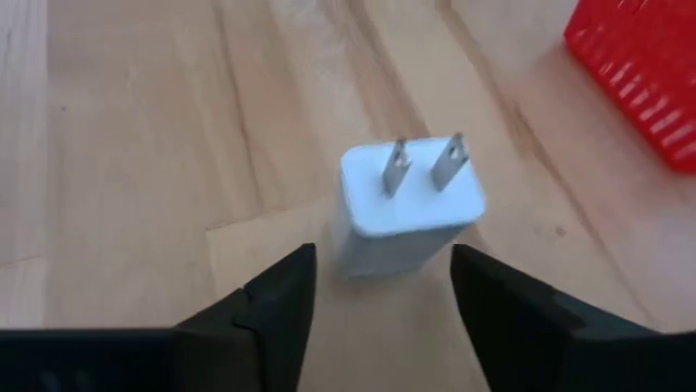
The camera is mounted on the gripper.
[request] How much up or down, in tool terms, separates the jaws' aim from the plug adapter? Tell me briefly.
[reply] Nudge it 2.6 cm up.
[request] How far away from the viewer does the plug adapter sit? Tell me briefly.
[reply] Looks like 8.2 cm.
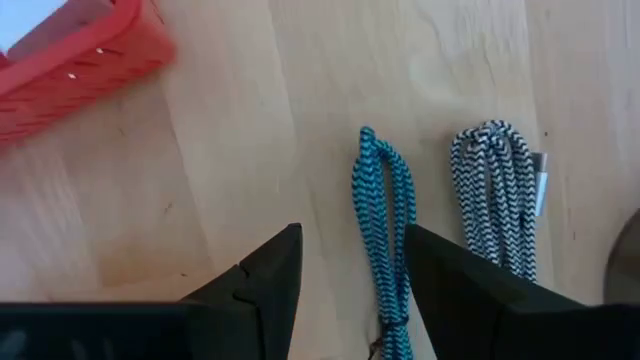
[request] How much up or down, in tool terms, separates the jaws' aim from the orange bin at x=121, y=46? Tell me briefly.
[reply] Nudge it 5.9 cm up.
[request] How far away from the viewer does the orange bin sit? Tell me briefly.
[reply] Looks like 8.7 cm.
